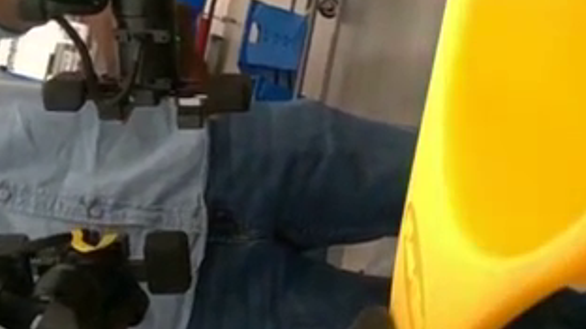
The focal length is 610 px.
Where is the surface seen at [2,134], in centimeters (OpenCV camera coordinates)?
(-27.9, -2.7, 61.0)

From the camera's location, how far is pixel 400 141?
80.8 centimetres

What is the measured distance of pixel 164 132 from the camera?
2.199 ft

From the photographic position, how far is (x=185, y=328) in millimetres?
650

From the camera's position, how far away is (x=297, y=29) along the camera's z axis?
3212 mm

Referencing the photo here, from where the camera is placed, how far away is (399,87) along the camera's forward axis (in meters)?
2.548

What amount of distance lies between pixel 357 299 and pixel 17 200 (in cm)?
38.6

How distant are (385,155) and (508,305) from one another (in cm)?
72.8

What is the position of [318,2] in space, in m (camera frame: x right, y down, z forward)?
(0.144, -0.859, 3.382)

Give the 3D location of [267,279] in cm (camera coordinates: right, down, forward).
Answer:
(-2.8, 13.2, 69.5)

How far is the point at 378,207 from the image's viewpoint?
2.526 ft

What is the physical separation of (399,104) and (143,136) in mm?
1955

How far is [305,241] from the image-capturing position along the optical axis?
763mm

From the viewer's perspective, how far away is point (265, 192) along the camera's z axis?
0.724m

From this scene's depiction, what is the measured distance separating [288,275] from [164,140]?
20.7 cm

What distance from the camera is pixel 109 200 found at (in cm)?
63.9
